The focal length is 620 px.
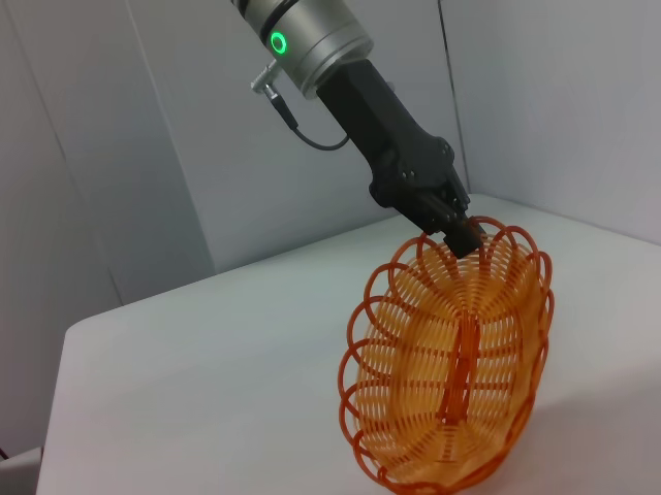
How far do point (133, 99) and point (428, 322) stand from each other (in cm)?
91.3

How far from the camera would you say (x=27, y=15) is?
106.8 centimetres

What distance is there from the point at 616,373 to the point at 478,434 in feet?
0.415

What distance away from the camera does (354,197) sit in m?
0.893

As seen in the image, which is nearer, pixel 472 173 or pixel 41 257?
pixel 472 173

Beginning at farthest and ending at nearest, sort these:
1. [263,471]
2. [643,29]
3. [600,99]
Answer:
[600,99] → [643,29] → [263,471]

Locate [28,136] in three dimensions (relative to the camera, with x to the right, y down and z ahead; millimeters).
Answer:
(-550, -201, 1126)

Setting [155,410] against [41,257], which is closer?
[155,410]

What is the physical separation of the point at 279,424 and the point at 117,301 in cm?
88.0

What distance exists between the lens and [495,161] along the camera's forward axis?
847 mm

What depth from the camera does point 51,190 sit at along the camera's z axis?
3.818 ft

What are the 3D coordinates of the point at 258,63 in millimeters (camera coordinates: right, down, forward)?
(-99, -236, 797)

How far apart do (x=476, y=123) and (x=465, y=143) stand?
0.052 metres

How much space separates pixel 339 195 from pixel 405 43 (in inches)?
8.76

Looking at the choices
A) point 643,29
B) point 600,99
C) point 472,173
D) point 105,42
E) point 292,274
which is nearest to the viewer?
point 643,29

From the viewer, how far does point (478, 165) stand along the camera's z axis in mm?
893

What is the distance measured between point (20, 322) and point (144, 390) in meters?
0.771

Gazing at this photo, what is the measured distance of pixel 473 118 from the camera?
33.83 inches

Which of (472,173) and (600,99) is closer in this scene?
(600,99)

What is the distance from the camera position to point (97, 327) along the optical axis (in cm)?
77.0

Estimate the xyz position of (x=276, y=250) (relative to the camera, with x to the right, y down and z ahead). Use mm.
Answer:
(-86, 1, 883)

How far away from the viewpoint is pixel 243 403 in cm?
52.0

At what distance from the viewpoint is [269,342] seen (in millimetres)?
617
